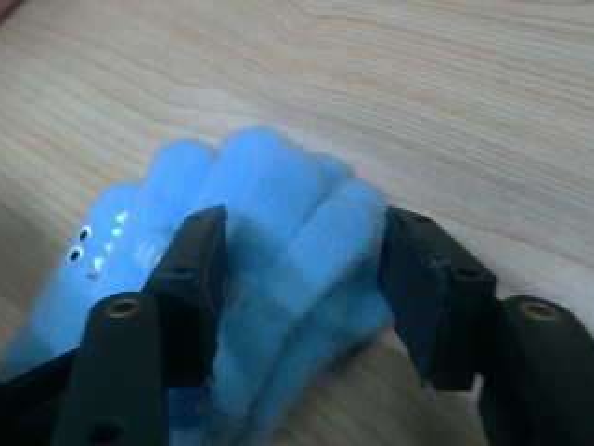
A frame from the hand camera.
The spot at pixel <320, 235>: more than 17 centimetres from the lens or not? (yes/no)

No

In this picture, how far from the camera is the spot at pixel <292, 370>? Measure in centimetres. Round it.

Approx. 8 centimetres

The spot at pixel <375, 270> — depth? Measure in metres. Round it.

Approx. 0.10 metres

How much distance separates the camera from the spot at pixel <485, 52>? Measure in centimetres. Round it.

Approx. 14 centimetres

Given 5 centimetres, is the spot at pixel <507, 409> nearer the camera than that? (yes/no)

No

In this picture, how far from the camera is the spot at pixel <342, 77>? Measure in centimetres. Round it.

Approx. 14 centimetres

